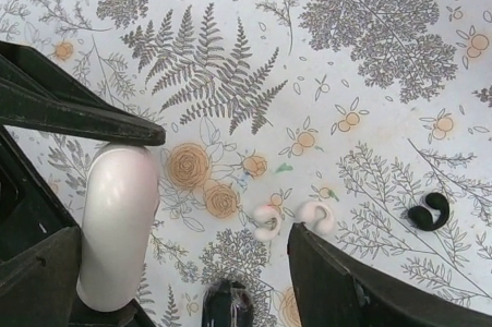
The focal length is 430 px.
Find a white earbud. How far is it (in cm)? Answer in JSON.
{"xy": [265, 215], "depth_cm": 32.3}
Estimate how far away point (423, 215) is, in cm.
28.8
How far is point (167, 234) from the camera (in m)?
0.365
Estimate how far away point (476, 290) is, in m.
0.283
